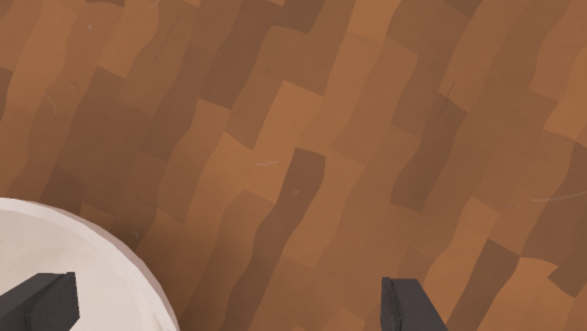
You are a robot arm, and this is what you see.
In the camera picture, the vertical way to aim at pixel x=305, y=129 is up.
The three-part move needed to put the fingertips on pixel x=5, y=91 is seventy-five millimetres left, forty-nine millimetres up and thirty-two millimetres forward.
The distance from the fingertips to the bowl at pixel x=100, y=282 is fifty-one millimetres.
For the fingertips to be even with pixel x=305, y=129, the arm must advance twenty-eight millimetres.
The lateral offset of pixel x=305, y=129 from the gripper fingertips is nineteen millimetres right.
